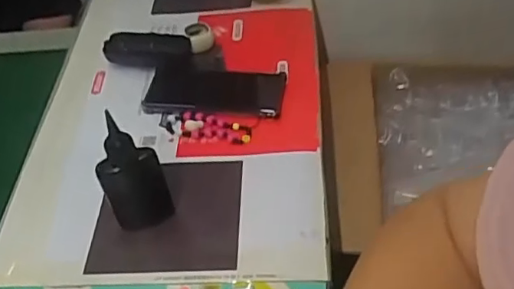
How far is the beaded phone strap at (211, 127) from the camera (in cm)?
63.6
